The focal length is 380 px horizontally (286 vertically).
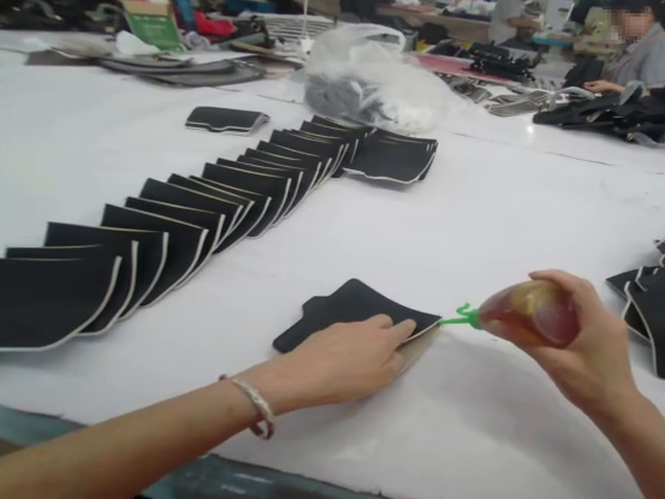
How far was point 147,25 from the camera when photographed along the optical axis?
135.0 cm

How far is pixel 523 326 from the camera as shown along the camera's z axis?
0.782 ft

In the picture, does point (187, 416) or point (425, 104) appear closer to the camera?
point (187, 416)

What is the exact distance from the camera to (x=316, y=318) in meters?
0.378

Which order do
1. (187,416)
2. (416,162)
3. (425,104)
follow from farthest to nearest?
(425,104)
(416,162)
(187,416)

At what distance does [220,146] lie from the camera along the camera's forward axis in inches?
26.21

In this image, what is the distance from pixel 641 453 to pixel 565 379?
7.3 centimetres

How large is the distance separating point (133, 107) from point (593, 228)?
967mm

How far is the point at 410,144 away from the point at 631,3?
65.45 inches

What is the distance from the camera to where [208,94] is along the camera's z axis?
1014mm

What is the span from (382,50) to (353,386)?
2.734ft

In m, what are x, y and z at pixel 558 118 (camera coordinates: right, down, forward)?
(0.627, -0.493, 0.930)

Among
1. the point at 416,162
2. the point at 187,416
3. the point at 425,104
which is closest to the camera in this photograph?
the point at 187,416

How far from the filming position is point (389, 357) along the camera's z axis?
29.1 cm

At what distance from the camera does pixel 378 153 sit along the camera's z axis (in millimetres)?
692

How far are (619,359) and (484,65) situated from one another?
6.020ft

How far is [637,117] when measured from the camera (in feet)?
2.917

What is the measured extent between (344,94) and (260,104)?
0.728 ft

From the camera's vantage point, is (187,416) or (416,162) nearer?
(187,416)

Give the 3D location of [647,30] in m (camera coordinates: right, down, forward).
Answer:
(1.313, -1.247, 1.299)

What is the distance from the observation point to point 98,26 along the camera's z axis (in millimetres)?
1556

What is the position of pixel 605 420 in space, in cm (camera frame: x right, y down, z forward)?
(18.2, 15.6, 21.6)
